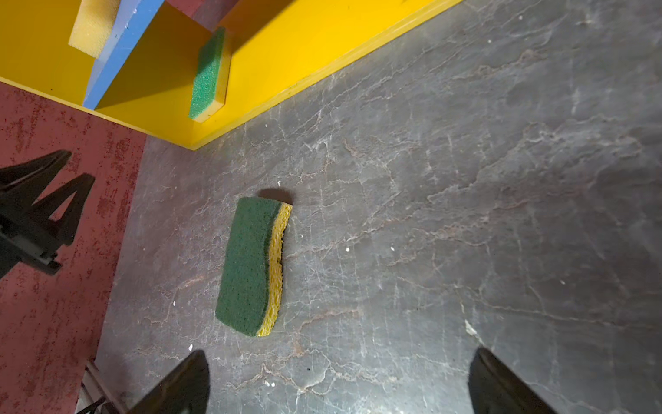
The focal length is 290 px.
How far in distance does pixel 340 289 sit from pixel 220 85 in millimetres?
314

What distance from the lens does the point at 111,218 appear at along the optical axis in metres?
0.688

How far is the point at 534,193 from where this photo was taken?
0.487ft

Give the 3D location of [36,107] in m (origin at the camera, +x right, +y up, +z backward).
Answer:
(-0.604, 0.191, -0.603)

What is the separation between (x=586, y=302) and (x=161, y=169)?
630 mm

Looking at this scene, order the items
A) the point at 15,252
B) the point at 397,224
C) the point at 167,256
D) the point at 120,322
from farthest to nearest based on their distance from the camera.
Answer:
the point at 120,322 → the point at 167,256 → the point at 15,252 → the point at 397,224

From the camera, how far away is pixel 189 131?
1.500 feet

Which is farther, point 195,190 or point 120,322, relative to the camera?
point 120,322

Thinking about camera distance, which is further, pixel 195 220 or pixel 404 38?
pixel 195 220

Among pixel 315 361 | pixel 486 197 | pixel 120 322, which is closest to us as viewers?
pixel 486 197

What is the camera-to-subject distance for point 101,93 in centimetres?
33.3

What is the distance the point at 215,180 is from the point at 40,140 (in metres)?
0.495

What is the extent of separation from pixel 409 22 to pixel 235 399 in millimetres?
336

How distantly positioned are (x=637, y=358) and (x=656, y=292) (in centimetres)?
2.5

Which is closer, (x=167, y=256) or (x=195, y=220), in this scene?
(x=195, y=220)

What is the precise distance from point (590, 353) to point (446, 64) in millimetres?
168

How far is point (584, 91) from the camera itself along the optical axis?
14.2 centimetres

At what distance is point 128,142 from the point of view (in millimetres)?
724

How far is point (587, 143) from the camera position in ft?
0.452

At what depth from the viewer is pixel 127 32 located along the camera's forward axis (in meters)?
0.243

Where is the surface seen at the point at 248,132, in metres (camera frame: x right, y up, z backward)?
(-0.103, 0.087, -0.365)

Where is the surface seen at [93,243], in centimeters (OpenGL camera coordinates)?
(-53.0, -7.5, -66.2)

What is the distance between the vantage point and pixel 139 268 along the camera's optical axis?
53.1 centimetres
